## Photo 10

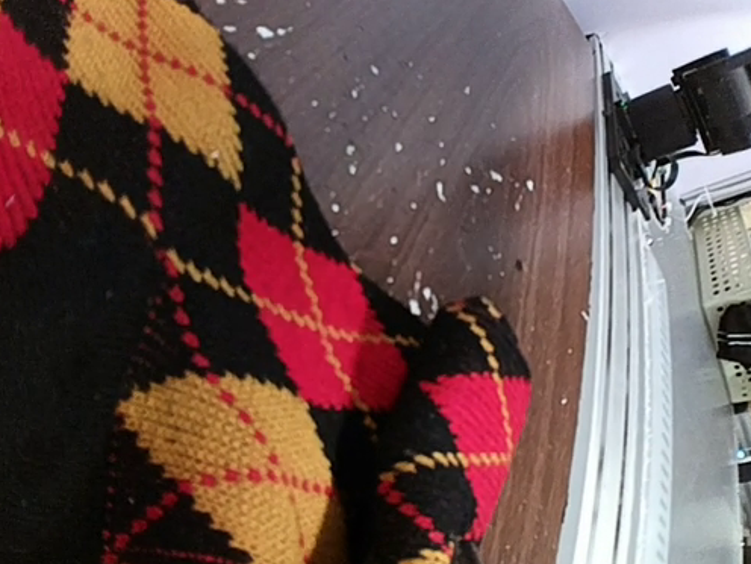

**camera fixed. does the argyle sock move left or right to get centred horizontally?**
Right

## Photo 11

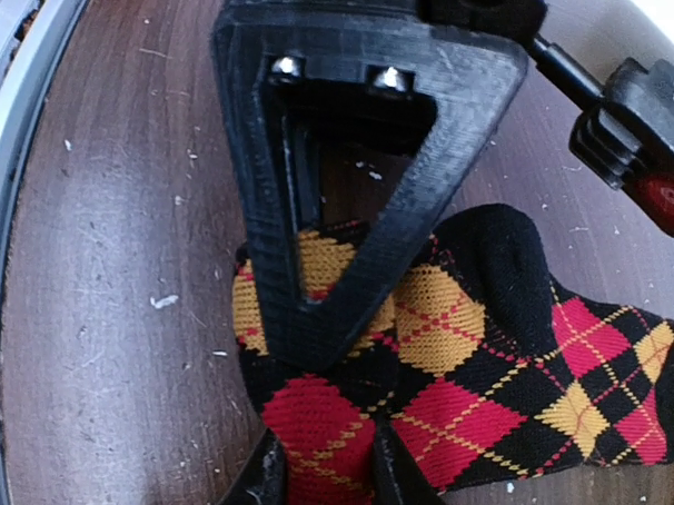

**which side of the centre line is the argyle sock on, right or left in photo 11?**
Right

